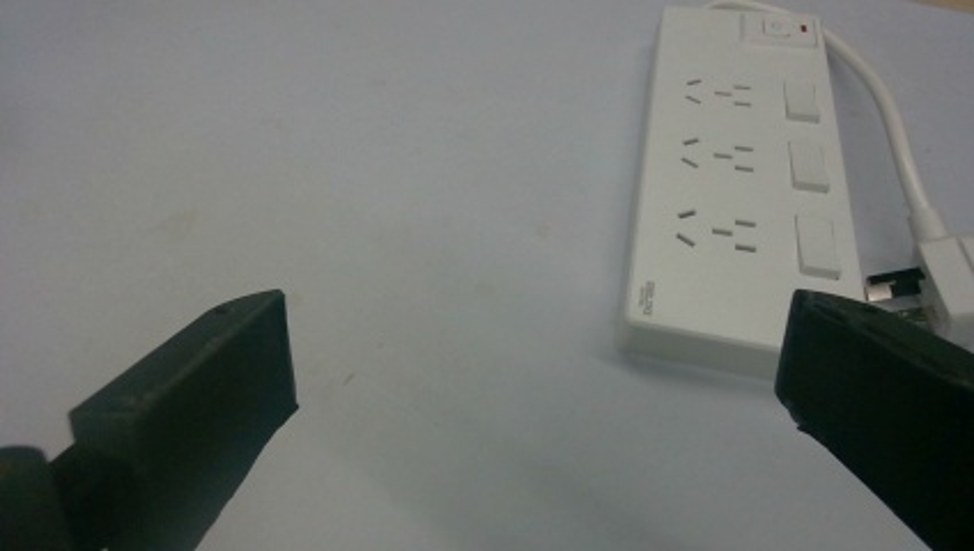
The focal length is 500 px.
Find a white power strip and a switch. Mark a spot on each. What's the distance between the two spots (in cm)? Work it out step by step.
White power strip: at (743, 237), depth ≈ 20.1 cm
Switch: at (814, 228), depth ≈ 19.9 cm
Difference across the image ≈ 2.8 cm
Depth difference = 20.1 − 19.9 = 0.2 cm
Straight-line distance = √(difference across the image² + depth difference²) = √(2.8² + 0.2²) = 2.8 cm
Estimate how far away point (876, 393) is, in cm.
7.2
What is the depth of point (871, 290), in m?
0.198
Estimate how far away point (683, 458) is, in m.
0.183
